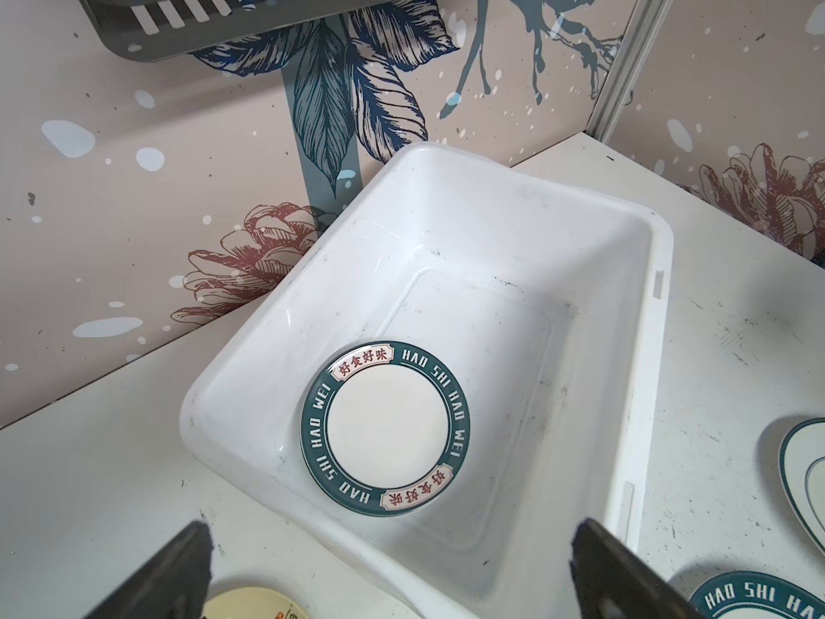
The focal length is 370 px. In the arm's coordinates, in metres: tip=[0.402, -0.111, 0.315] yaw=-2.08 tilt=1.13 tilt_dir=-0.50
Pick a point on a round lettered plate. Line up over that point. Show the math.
Round lettered plate: at (386, 410)
Going straight down, the gripper lands at: (391, 595)
Error right in the image ≈ -0.005 m
Error up in the image ≈ 0.167 m
Image right, in the arm's axes = (cos(yaw), sin(yaw)) = (cos(-2.08), sin(-2.08)) = (-0.487, -0.873)
Image up, in the arm's axes = (-sin(yaw), cos(yaw)) = (0.873, -0.487)
Move = error right × image right + error up × image up = -0.005 × (-0.487, -0.873) + 0.167 × (0.873, -0.487) = (0.148, -0.077) m
New position = tip + move = (0.402, -0.111) + (0.148, -0.077) = (0.550, -0.188) m
Distance to move = √(0.148² + (-0.077)²) = 0.167 m
Already lined up (within 0.02 m)? 0.167 ≥ 0.02, so no
